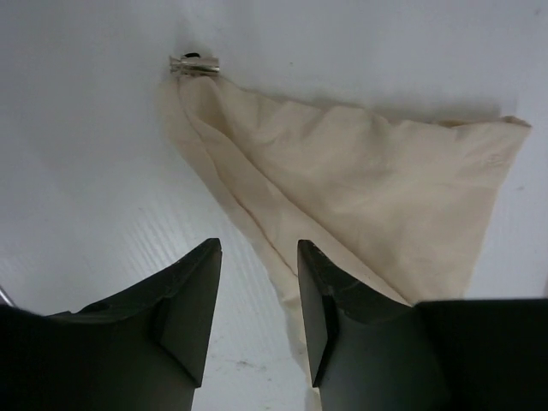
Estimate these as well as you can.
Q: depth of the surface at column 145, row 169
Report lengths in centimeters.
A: around 18.3 centimeters
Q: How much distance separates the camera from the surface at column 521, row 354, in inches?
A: around 1.2 inches
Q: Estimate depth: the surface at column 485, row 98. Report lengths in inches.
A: around 7.6 inches
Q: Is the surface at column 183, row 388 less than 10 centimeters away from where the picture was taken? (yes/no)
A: yes
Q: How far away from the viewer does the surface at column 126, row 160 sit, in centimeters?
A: around 17.9 centimeters
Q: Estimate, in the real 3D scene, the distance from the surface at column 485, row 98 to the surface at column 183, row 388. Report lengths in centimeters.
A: around 21.3 centimeters
